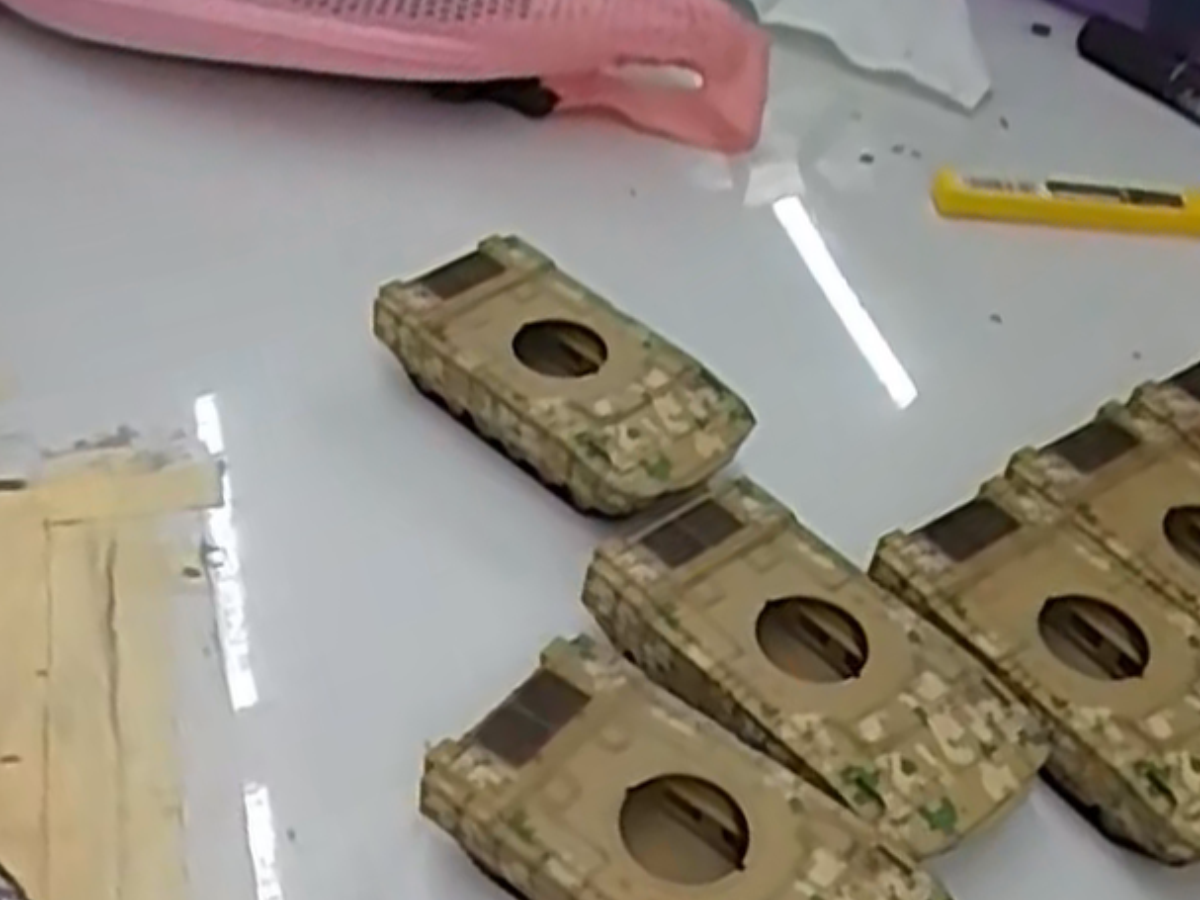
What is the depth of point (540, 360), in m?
0.352
